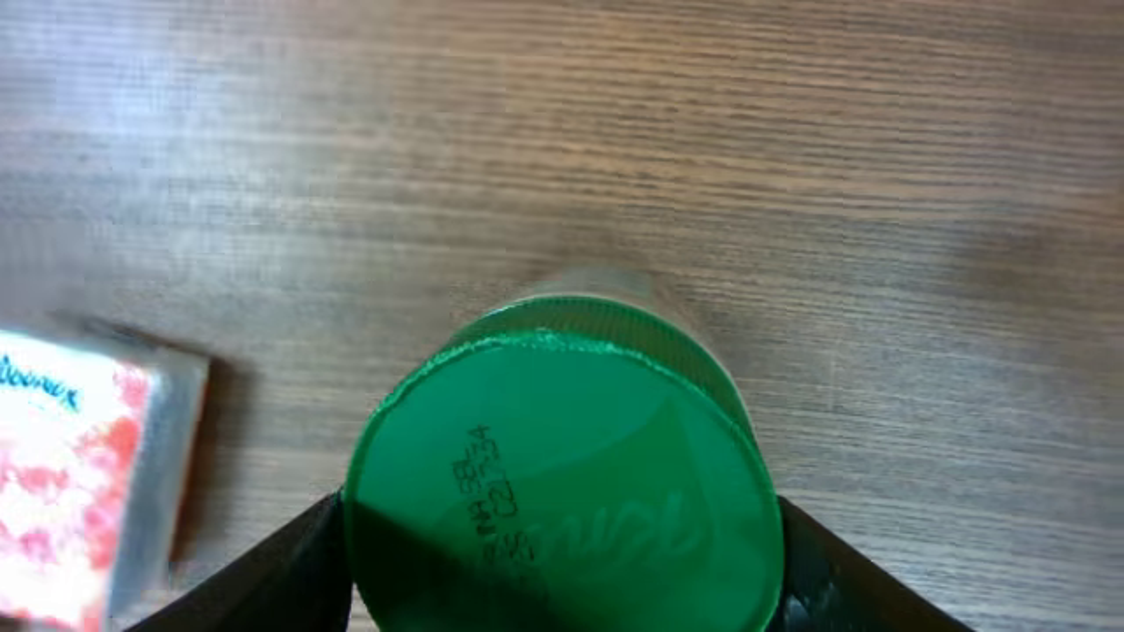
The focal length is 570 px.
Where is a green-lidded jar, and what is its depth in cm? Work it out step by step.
Location: (559, 499)
Endpoints: (357, 450), (757, 450)
Size in the image = 757 - 357 = 400 px
Actual size: about 5.8 cm
Depth = focal length * actual size / size in the image = 570 * 5.8 / 400 = 8.3 cm
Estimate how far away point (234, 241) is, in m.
0.16
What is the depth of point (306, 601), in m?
0.08
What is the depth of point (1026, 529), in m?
0.18
